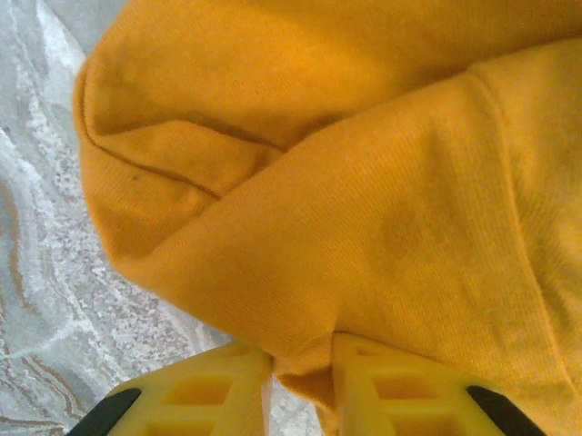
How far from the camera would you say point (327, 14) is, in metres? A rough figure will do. 0.07 metres
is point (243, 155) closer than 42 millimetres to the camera nope
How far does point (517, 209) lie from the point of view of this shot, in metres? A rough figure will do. 0.07 metres
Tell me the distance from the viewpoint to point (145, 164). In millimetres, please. 75 millimetres
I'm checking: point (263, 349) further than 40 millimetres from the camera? yep
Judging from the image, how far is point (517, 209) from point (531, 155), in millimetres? 11 millimetres
